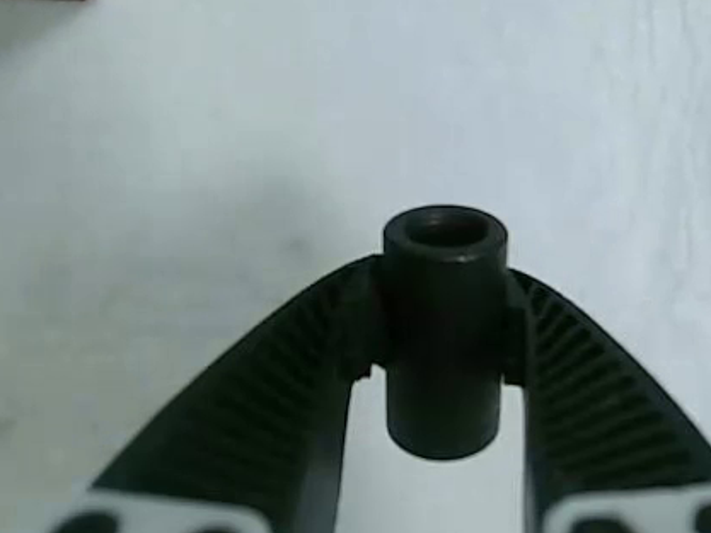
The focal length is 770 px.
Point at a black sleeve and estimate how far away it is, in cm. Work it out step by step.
Location: (444, 353)
Edge pixels: (446, 206), (457, 458)
Span in the image = √((457 − 446)² + (458 − 206)²) = 252 px
Physical span ≈ 4.3 cm
Distance from the camera = focal length × physical span / span in the image = 770 × 4.3 / 252 = 13.1 cm
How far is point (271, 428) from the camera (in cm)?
9.2
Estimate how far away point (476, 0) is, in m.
0.204
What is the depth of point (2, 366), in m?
0.173
